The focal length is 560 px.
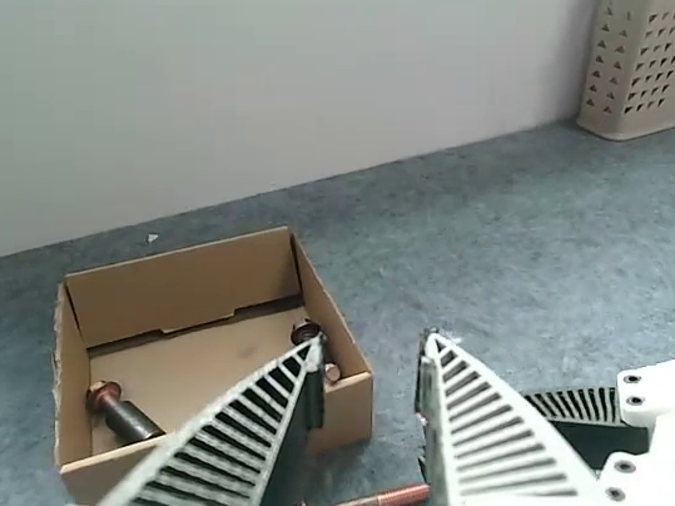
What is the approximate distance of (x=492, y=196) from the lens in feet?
1.744

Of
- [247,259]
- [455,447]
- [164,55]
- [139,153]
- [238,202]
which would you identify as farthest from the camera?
[238,202]

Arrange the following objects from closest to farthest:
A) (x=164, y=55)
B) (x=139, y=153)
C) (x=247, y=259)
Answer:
(x=247, y=259), (x=164, y=55), (x=139, y=153)

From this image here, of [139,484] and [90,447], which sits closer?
[139,484]

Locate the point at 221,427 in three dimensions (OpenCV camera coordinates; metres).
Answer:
(-0.020, 0.031, 0.099)

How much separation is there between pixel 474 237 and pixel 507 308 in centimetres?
9.2

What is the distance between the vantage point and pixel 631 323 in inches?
15.14

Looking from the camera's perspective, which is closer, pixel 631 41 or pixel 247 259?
pixel 247 259

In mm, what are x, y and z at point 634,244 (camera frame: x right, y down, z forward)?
(244, -7, 460)

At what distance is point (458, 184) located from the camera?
0.552 meters

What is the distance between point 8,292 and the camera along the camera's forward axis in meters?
0.438

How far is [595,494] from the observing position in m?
0.073

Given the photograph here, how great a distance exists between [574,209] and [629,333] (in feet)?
0.533

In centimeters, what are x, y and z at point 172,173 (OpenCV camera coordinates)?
(-14.5, -7.0, 50.4)

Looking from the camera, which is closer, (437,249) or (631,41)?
(437,249)

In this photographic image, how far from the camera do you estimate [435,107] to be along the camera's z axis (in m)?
0.583

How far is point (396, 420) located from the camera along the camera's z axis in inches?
12.85

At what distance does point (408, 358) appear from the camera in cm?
36.5

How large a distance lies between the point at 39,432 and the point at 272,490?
294mm

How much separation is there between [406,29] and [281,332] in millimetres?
311

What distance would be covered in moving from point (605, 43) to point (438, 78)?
0.187 metres

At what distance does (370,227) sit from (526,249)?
133 mm

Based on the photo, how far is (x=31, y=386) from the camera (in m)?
0.360
